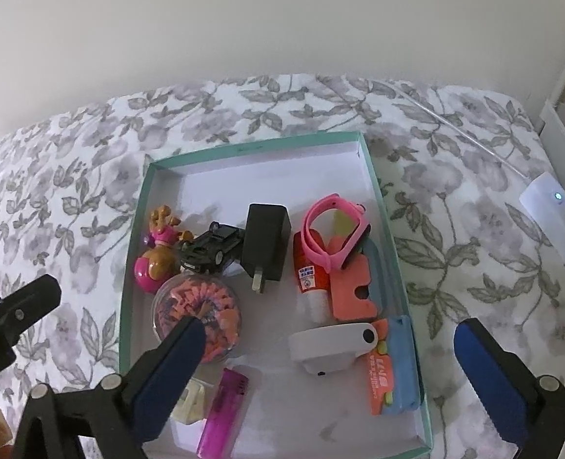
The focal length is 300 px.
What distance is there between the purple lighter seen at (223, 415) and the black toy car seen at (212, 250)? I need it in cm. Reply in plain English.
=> My estimate is 12 cm.
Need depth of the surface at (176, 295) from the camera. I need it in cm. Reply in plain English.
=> Approximately 21 cm.
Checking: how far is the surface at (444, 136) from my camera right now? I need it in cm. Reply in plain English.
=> Roughly 30 cm from the viewpoint.
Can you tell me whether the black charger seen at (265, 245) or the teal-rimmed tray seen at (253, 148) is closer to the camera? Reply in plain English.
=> It's the black charger.
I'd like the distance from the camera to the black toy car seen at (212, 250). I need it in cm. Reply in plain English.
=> It's 22 cm away.
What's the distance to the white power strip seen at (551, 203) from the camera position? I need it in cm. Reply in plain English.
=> Somewhere near 21 cm.
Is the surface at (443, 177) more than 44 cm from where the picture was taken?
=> nope
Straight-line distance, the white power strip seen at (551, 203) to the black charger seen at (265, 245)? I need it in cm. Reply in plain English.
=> About 29 cm.
